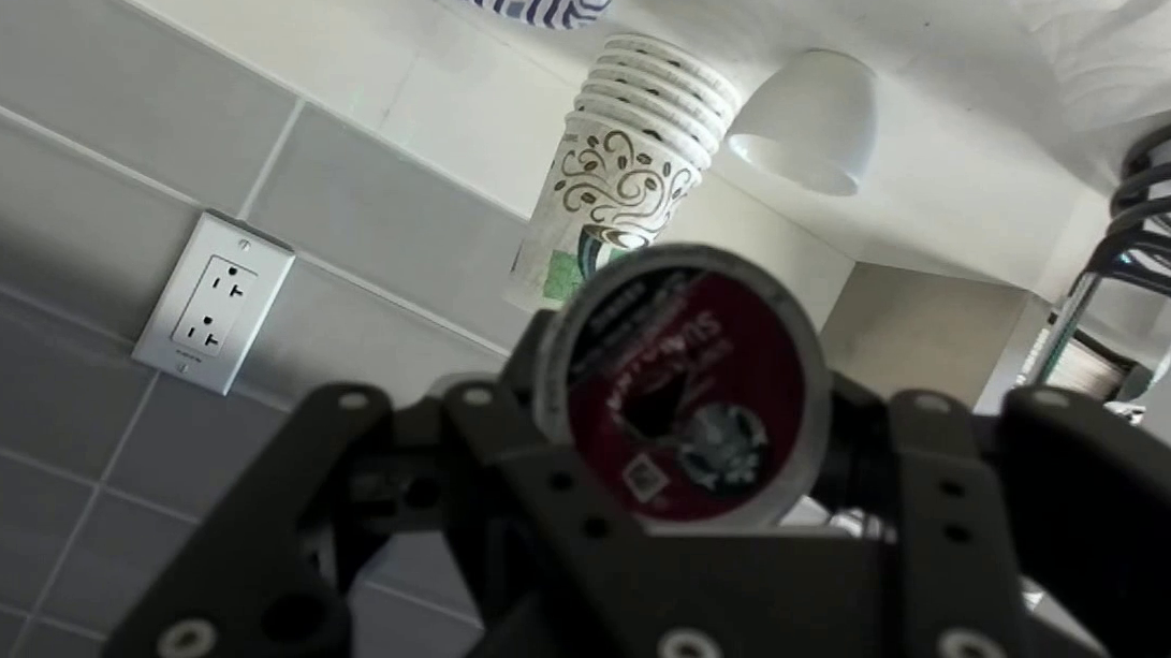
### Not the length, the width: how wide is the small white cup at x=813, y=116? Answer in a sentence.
The true width of the small white cup at x=813, y=116 is 2.2 inches.

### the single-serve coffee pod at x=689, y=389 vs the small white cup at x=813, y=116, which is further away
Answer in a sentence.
Given the single-serve coffee pod at x=689, y=389 and the small white cup at x=813, y=116, the farther one from the lens is the small white cup.

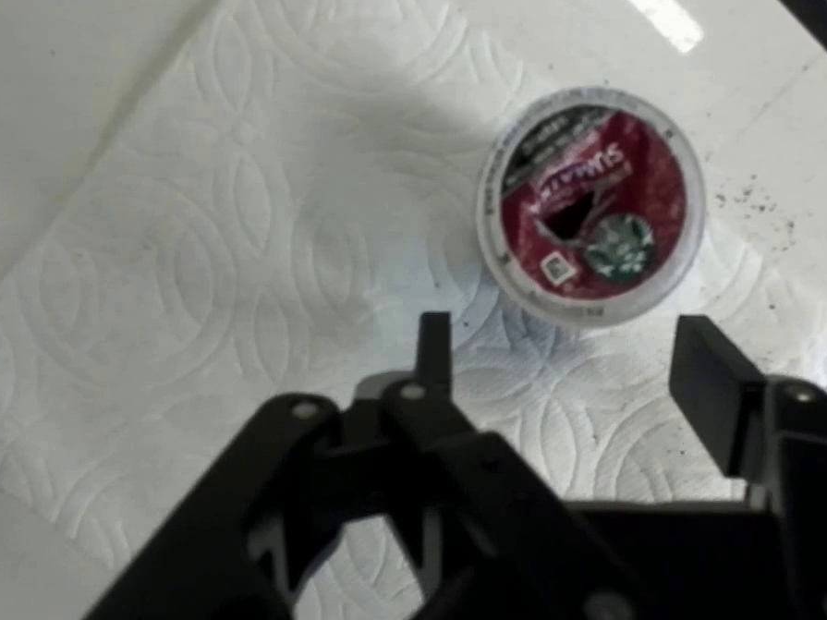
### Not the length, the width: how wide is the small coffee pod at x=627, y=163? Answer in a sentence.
The true width of the small coffee pod at x=627, y=163 is 1.9 inches.

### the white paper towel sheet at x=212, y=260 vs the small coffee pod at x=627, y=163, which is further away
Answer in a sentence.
Given the white paper towel sheet at x=212, y=260 and the small coffee pod at x=627, y=163, the farther one from the lens is the white paper towel sheet.

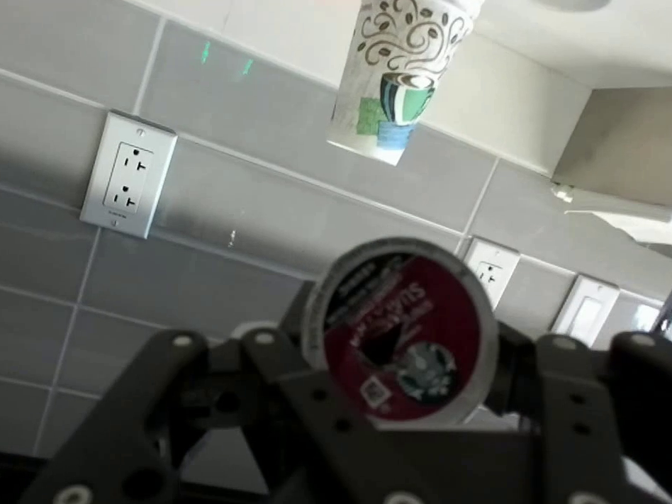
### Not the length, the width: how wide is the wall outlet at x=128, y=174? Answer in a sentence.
The true width of the wall outlet at x=128, y=174 is 2.7 inches.

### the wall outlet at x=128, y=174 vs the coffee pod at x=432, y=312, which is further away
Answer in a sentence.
Given the wall outlet at x=128, y=174 and the coffee pod at x=432, y=312, the farther one from the lens is the wall outlet.

